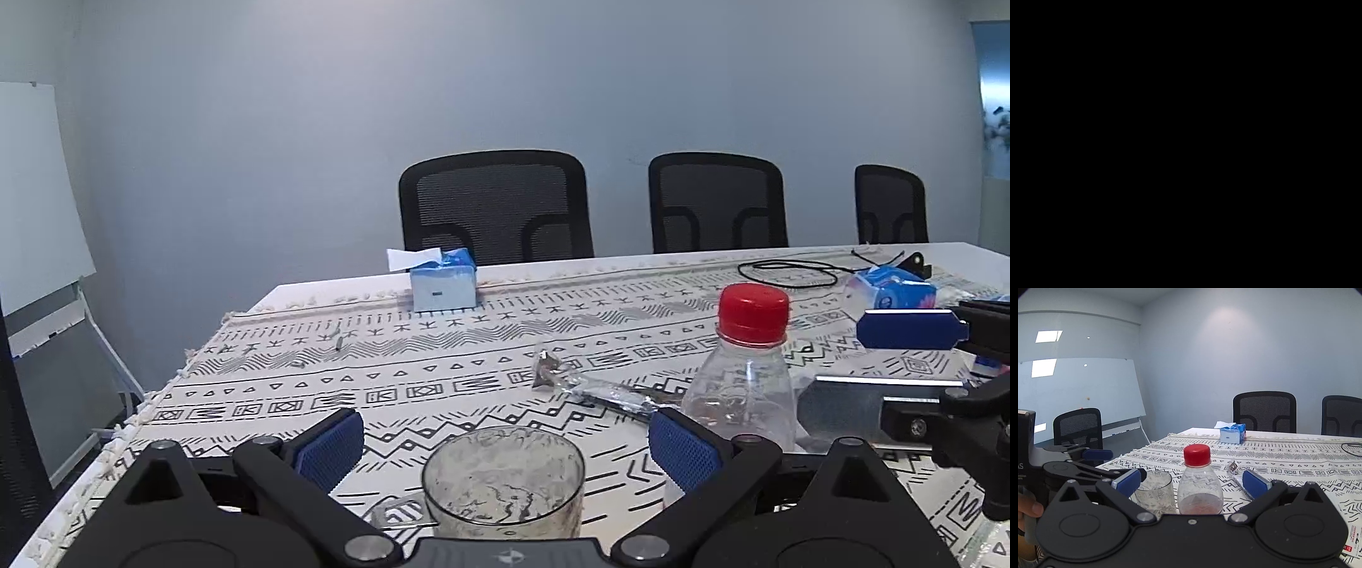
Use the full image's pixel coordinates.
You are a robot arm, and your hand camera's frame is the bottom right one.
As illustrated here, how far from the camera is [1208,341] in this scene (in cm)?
174.1

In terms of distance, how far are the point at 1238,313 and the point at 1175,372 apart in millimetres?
1144

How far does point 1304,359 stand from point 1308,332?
1.084 feet

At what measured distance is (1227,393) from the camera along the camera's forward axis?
1.776 m

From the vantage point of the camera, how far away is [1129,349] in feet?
6.943

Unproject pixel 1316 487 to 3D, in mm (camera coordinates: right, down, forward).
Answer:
(68, 31, 64)

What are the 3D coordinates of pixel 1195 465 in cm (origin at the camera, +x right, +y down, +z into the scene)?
(0.5, 4.1, 18.9)

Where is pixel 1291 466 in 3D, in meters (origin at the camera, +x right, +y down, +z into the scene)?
(0.339, 0.118, 0.464)

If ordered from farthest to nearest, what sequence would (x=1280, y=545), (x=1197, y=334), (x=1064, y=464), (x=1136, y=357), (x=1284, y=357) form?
(x=1136, y=357) → (x=1197, y=334) → (x=1284, y=357) → (x=1064, y=464) → (x=1280, y=545)

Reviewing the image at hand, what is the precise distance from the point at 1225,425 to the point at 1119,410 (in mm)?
1534

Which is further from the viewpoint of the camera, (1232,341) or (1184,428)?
(1184,428)

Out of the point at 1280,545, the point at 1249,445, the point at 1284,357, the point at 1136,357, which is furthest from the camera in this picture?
the point at 1136,357

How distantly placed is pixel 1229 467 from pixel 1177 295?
8.262 ft

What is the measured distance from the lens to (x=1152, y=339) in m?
2.133

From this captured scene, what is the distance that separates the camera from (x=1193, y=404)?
2.022 m

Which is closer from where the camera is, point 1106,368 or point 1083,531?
point 1083,531

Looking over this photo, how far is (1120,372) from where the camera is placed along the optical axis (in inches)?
76.08

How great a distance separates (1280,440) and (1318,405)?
106.3 cm

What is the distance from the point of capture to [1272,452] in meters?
0.592

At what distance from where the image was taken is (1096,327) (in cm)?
159.9

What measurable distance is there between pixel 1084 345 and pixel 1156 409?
142.8cm

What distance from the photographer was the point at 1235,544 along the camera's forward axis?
4.0 centimetres

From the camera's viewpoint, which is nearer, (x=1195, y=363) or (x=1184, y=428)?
(x=1195, y=363)
